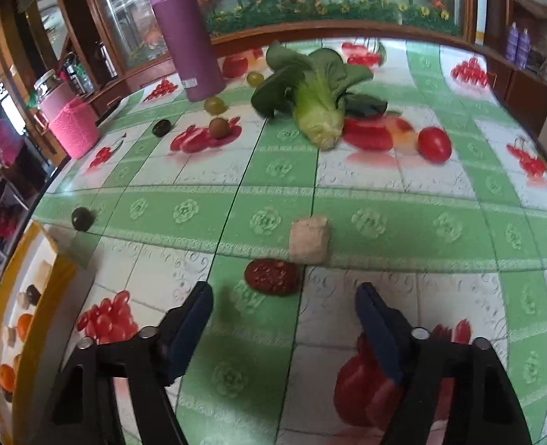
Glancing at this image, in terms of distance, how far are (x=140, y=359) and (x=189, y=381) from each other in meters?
0.066

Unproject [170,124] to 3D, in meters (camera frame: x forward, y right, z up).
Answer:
(0.268, -0.134, 0.126)

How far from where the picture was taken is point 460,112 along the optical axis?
0.656 feet

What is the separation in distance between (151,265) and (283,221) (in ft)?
0.333

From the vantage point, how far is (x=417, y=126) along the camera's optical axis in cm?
19.4

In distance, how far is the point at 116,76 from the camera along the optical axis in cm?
99.6

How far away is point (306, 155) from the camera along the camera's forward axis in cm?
19.1

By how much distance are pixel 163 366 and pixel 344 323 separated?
0.294ft

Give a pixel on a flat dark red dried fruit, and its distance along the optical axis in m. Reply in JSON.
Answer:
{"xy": [272, 277], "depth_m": 0.117}

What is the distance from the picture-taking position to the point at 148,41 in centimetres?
84.8

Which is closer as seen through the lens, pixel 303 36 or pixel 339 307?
pixel 339 307

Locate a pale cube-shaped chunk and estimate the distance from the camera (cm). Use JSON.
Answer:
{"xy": [309, 239], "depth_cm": 12.1}

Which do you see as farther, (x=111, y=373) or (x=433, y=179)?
(x=433, y=179)

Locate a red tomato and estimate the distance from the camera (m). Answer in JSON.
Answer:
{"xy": [434, 144], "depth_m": 0.149}

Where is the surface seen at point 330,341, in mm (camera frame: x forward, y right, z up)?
(108, 29, -61)

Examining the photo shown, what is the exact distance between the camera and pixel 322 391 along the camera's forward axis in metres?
0.094

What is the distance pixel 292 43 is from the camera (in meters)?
0.303

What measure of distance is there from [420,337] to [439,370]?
17 mm

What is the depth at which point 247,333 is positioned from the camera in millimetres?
118

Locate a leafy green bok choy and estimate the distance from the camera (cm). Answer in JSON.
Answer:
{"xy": [314, 92], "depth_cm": 17.7}

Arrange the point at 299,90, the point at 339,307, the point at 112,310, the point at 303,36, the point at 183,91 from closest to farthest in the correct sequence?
1. the point at 339,307
2. the point at 112,310
3. the point at 299,90
4. the point at 183,91
5. the point at 303,36
